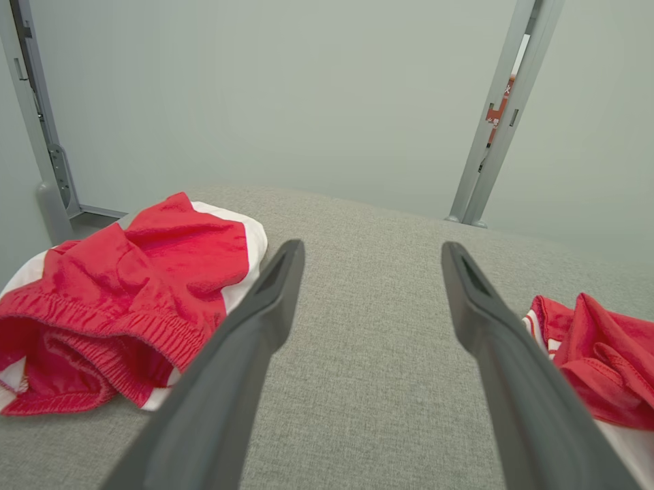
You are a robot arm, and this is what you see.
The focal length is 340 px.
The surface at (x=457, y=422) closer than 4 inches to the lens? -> No.
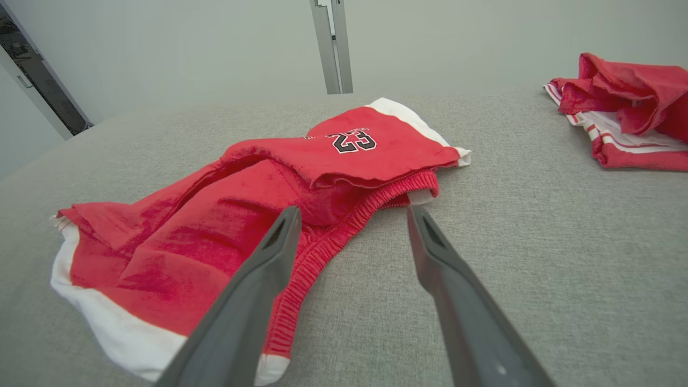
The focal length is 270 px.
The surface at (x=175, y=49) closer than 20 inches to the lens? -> No.
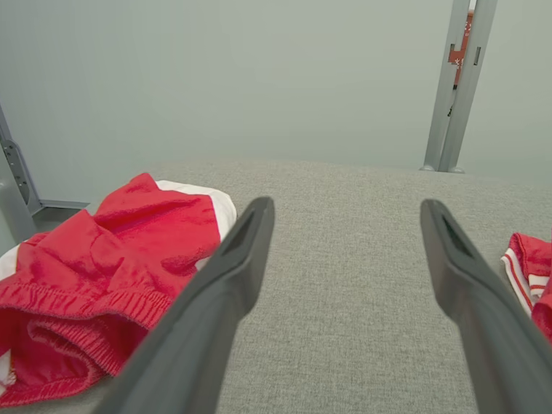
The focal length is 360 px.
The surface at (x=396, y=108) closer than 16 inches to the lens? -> No.
